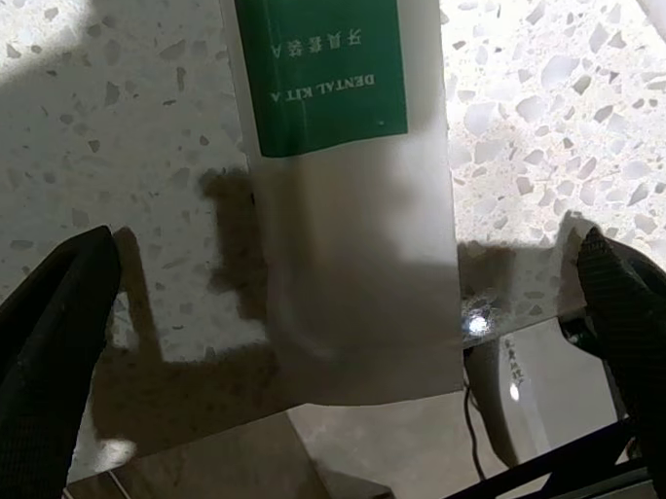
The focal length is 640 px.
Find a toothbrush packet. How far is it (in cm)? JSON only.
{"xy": [347, 169], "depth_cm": 11.9}
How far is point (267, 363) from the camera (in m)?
0.148
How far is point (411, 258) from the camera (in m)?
0.130
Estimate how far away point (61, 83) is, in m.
0.121
